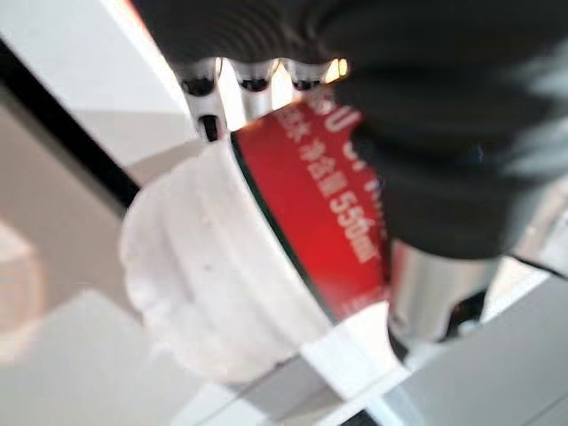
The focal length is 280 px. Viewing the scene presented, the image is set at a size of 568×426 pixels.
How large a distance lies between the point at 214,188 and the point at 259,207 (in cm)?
1.5

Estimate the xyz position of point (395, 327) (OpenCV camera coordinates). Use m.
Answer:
(0.030, 0.029, 0.080)

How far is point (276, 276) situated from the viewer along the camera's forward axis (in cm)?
7.4

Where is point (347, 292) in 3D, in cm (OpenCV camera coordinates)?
(1.6, 1.7, 7.5)

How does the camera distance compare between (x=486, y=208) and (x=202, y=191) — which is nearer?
(x=486, y=208)

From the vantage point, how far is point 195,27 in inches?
2.64

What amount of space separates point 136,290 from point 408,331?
0.265 ft

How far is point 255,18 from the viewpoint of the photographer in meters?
0.061

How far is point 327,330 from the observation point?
75mm

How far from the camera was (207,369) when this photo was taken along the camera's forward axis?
86mm

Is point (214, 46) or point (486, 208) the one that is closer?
point (486, 208)

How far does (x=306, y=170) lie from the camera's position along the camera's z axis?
7.2 centimetres

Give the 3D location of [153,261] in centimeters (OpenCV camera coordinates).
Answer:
(-4.1, 1.0, 8.4)

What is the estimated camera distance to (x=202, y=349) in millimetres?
86

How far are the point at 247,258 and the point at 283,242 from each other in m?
0.011

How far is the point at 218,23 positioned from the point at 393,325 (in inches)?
3.54

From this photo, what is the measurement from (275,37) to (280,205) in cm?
3.9

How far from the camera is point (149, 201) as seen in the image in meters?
0.087

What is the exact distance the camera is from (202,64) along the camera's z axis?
3.58 inches

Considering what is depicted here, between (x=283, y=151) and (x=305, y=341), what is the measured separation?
0.170 feet
